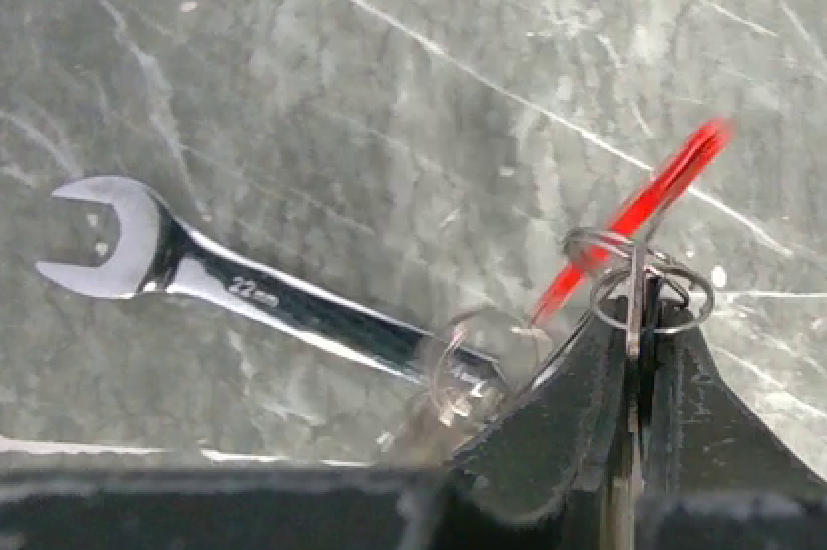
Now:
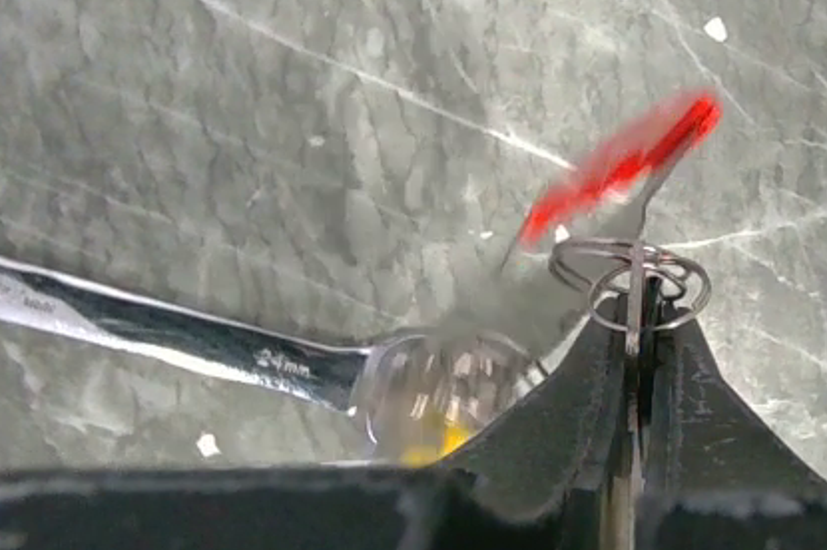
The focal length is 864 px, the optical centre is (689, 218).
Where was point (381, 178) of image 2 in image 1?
[560, 210]
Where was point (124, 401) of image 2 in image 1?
[321, 394]
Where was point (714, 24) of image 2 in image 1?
out of view
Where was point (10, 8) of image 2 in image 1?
[268, 42]
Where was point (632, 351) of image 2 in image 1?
on the gripper
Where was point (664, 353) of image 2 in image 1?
on the gripper
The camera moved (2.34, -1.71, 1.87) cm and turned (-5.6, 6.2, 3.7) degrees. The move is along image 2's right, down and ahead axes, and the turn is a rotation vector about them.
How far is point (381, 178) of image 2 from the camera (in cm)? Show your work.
In image 1: (560, 210)
Lens distortion: small
Corrected for the turn = (560, 210) rotated by (5.6, -6.2, -3.7) degrees = (458, 136)
Disparity in x = 458 − 381 = 77 px
Pixels from centre = 458 − 689 = -231 px
Depth = (focal length × move right − pixels from centre × move ahead) / disparity = (864 × 2.34 − (-231) × 1.87) / 77 = (2021.76 − (-431.97)) / 77 = 2453.73 / 77 = 31.9 cm
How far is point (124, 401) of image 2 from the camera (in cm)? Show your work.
In image 1: (321, 394)
Lens distortion: small
Corrected for the turn = (321, 394) rotated by (5.6, -6.2, -3.7) degrees = (222, 342)
Disparity in x = 222 − 124 = 98 px
Pixels from centre = 222 − 689 = -467 px
Depth = (focal length × move right − pixels from centre × move ahead) / disparity = (864 × 2.34 − (-467) × 1.87) / 98 = (2021.76 − (-873.29)) / 98 = 2895.05 / 98 = 29.5 cm
